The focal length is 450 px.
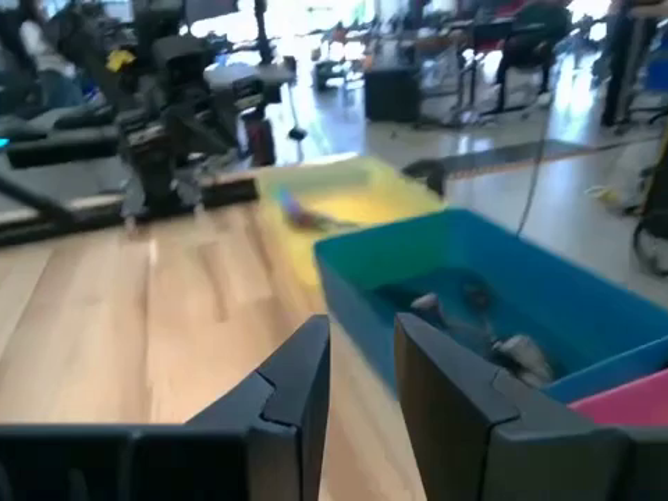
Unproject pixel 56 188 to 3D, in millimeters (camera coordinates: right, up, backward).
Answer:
(-682, 152, -1090)

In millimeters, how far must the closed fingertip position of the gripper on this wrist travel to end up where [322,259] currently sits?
315

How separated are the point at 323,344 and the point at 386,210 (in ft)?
2.021

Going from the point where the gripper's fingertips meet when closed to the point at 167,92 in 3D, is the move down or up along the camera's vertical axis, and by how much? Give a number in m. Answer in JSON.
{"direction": "up", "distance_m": 0.201}

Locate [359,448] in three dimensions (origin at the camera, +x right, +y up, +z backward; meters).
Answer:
(0.018, -0.137, -0.310)

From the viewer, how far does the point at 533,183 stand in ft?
9.962

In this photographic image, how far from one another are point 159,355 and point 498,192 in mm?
2808

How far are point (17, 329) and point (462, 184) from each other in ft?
9.548

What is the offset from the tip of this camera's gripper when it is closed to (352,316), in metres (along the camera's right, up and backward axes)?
(0.008, -0.038, -0.283)

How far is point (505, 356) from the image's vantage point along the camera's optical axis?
379 mm

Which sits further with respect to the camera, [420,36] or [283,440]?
[420,36]

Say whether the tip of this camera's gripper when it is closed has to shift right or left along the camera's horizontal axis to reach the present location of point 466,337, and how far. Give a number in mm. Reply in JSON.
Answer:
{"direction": "right", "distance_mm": 111}

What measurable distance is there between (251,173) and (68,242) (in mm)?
311

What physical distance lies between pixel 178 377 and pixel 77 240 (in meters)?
0.398

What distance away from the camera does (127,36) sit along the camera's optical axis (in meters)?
0.570

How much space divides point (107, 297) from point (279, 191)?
29.9 centimetres

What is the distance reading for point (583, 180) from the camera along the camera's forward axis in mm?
3077

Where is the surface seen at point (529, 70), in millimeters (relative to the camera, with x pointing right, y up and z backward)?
(1919, 1767, -4446)

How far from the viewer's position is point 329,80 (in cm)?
461.7

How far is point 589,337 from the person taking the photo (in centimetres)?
37.7

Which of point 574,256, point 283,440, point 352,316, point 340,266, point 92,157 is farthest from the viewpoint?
point 574,256

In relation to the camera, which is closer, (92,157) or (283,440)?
(283,440)

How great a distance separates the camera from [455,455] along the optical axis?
0.072m

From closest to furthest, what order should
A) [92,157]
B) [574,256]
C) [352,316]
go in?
[352,316] → [92,157] → [574,256]

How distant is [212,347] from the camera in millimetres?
419

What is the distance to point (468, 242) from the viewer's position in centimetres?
50.0
